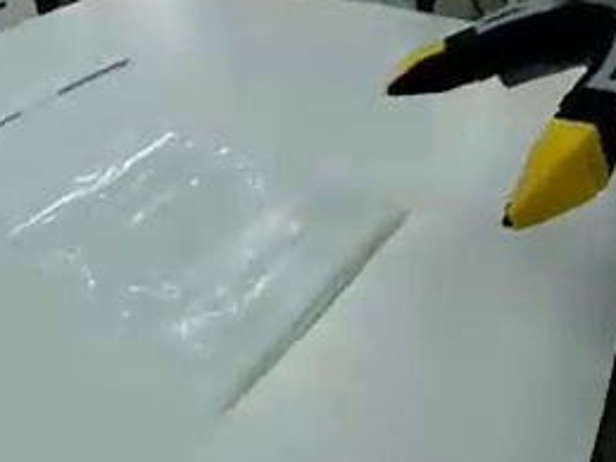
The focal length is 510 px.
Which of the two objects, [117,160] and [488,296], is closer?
[488,296]

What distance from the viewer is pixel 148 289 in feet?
0.859

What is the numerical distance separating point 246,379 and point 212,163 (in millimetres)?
198

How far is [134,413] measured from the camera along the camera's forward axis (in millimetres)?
199

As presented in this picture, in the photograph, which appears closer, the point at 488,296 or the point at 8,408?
the point at 8,408

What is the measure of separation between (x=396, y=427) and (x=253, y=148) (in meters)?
0.252

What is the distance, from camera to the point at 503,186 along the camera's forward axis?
35.4 cm

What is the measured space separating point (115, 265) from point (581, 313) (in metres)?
0.272

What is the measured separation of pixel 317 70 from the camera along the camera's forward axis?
1.772ft

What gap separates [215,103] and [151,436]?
0.343 meters

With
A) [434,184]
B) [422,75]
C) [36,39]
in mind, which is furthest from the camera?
[36,39]

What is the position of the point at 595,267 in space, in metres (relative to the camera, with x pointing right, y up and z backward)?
(0.187, -0.016, -0.286)

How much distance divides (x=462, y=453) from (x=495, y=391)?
38 mm

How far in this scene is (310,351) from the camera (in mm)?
231

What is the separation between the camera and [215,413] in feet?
0.660

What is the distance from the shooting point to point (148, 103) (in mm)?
473

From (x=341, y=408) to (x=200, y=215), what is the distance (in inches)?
6.37

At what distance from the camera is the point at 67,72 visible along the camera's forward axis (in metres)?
0.589

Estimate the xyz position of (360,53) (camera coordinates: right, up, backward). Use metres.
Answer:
(0.070, 0.217, -0.592)

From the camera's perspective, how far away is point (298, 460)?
185mm

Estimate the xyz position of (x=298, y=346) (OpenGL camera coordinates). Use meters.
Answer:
(-0.004, -0.054, -0.233)

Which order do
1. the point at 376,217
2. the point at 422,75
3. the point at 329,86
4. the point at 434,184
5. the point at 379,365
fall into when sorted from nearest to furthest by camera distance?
the point at 379,365 < the point at 422,75 < the point at 376,217 < the point at 434,184 < the point at 329,86

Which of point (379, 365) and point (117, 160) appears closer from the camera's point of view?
point (379, 365)
